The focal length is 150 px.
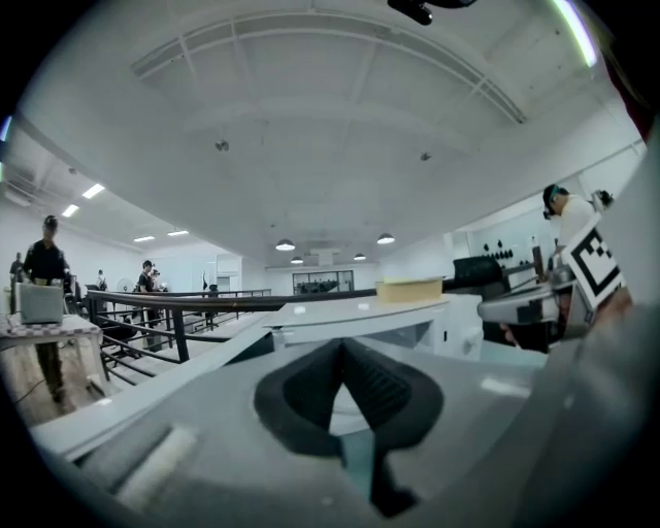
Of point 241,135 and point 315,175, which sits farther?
point 315,175

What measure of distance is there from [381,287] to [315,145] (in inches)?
113.84

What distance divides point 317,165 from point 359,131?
1007 millimetres

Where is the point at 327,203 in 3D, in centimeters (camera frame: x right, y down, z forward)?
(-21.0, -152.1, 384.5)

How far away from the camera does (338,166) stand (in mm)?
2778

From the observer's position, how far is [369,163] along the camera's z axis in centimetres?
272.6

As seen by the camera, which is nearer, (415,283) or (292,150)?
(415,283)

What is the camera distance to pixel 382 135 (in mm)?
2148

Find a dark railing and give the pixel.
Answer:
(156, 304)

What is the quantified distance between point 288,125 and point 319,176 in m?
1.215

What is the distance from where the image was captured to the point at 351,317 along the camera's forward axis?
260 mm

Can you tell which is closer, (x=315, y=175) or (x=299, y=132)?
(x=299, y=132)

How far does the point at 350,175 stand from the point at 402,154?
1136 millimetres

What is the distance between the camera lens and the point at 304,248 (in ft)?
19.452

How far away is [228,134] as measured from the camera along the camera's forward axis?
5.790 ft

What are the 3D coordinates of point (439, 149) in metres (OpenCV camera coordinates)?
(1.982, -2.173, 2.243)

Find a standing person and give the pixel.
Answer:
(46, 259)

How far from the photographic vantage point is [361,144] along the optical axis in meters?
2.338

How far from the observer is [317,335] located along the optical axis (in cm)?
24.3
